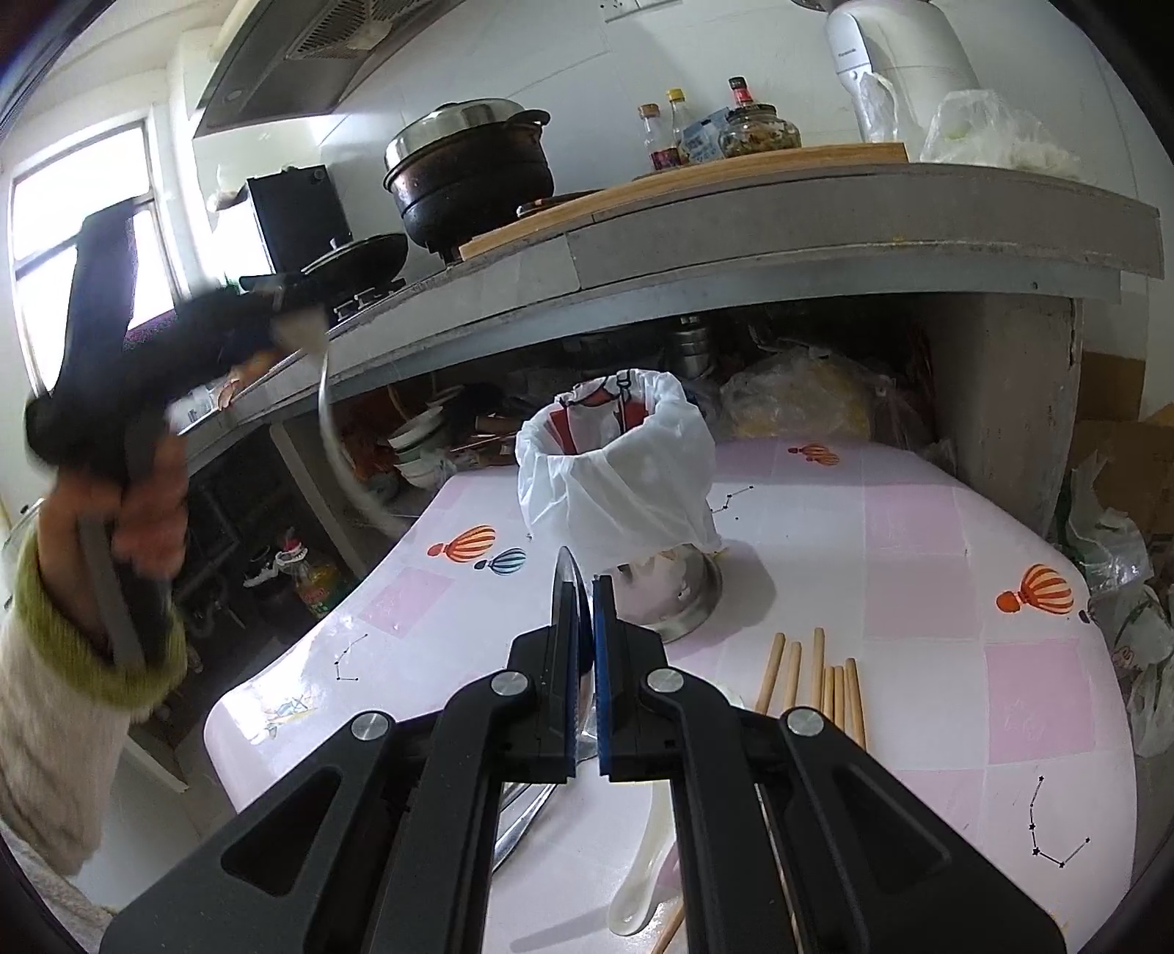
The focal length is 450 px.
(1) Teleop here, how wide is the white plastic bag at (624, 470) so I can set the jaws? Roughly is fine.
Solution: 0.13 m.
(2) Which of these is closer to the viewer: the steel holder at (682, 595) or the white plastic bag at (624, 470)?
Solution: The white plastic bag.
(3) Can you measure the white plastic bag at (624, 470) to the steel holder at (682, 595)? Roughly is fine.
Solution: 0.13 m.
